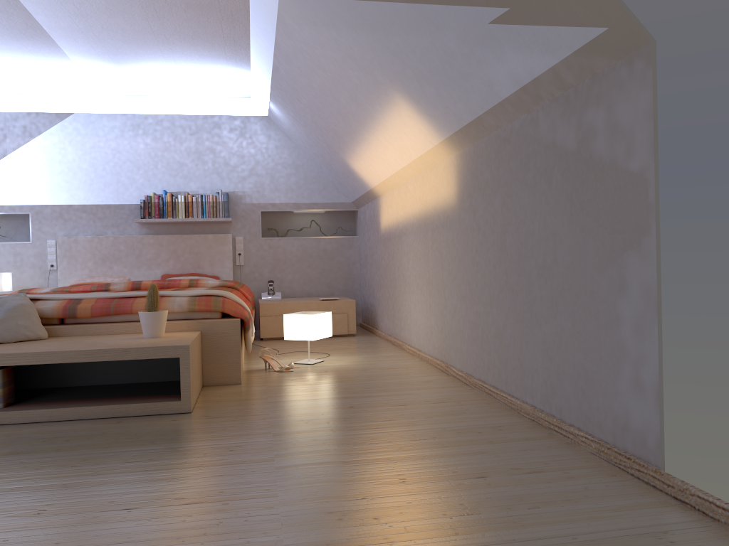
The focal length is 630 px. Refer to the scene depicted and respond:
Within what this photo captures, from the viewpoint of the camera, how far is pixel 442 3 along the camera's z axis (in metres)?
2.40

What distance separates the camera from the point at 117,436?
8.06 feet

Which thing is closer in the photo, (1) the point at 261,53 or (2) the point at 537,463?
(2) the point at 537,463

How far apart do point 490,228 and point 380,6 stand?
1.12 meters

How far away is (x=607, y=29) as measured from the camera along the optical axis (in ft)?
6.04

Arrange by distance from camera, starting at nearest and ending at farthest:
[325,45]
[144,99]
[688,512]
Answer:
[688,512], [325,45], [144,99]

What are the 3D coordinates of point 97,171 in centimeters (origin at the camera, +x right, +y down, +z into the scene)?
(-262, -100, 621)

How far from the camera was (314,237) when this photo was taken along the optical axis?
6.58 metres

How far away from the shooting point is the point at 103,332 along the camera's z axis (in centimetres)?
336

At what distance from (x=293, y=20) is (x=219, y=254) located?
3.05 metres

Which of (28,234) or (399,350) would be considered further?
(28,234)

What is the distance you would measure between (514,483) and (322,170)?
199 inches

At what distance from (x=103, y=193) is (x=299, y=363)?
328cm

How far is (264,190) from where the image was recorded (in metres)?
6.49

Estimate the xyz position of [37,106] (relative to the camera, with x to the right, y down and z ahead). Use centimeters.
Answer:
(-317, -161, 611)

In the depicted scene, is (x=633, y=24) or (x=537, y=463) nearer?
(x=633, y=24)

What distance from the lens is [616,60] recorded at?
1915 mm

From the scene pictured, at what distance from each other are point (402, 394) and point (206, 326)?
3.79 feet

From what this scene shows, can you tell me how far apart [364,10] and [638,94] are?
155 cm

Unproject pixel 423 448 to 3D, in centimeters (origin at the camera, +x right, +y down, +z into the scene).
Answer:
(21, 61, 219)

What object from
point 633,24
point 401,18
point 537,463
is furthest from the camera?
point 401,18

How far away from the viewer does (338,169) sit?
592 cm

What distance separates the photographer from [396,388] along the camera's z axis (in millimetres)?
3254
